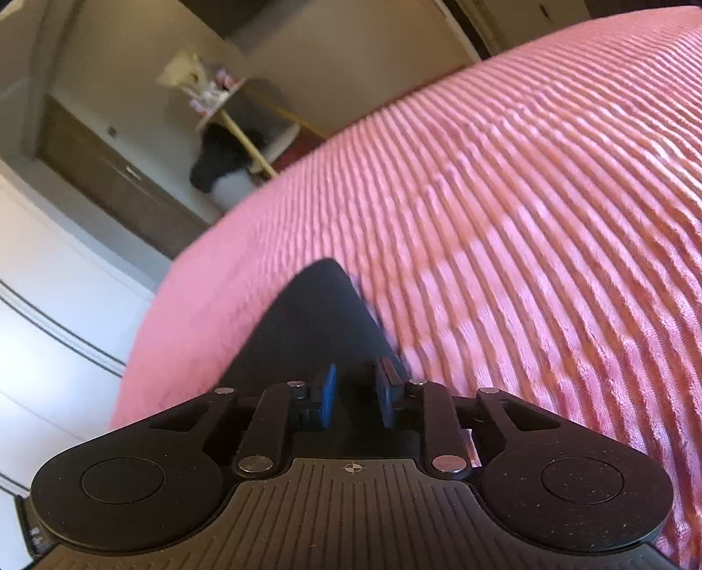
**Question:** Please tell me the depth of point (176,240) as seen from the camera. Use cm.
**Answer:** I'd say 299.8 cm.

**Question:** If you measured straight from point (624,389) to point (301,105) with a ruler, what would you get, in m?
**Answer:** I'd say 2.063 m.

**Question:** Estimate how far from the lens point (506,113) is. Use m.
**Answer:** It's roughly 0.261 m from the lens.

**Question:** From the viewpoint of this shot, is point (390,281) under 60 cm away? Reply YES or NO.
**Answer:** YES.

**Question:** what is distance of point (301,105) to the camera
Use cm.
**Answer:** Maybe 174.8 cm.

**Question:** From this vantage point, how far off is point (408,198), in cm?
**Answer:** It's about 28.8 cm away.

